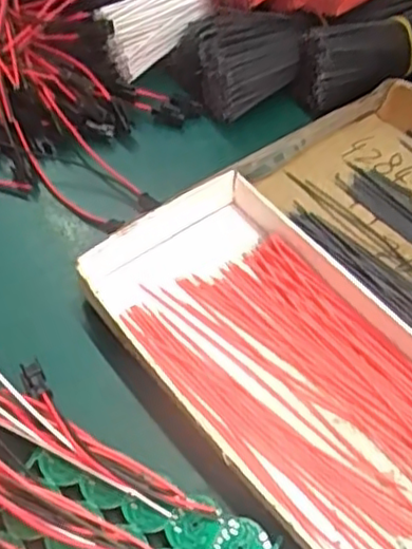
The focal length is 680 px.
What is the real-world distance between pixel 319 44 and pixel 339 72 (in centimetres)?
1.9

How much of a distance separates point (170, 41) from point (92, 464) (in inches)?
9.39

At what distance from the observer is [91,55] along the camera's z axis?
0.374 metres

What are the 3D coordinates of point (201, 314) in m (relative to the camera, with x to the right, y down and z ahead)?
(-0.002, 0.018, 0.302)

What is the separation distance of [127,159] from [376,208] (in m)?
0.134

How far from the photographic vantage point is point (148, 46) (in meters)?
0.378

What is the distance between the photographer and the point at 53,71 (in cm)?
36.8

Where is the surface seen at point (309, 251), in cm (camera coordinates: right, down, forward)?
(4.8, -1.1, 31.7)

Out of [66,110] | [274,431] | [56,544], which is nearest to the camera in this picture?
[56,544]

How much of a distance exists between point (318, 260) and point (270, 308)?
3.5 centimetres

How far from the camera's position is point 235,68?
0.357m

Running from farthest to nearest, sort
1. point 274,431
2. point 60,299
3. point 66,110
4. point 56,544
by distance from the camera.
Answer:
point 66,110 > point 60,299 > point 274,431 > point 56,544

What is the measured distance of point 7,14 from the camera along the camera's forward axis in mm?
370

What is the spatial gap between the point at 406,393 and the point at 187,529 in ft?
0.347

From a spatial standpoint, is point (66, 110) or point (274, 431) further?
point (66, 110)

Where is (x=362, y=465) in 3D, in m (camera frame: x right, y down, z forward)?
(0.062, 0.075, 0.264)

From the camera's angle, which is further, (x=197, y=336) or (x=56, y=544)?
(x=197, y=336)

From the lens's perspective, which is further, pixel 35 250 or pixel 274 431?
pixel 35 250

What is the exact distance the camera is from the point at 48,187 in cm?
35.2

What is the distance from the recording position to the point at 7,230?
33.3 cm

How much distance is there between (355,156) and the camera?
354mm

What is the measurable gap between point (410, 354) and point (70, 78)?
22.4cm

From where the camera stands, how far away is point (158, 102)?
37.3cm
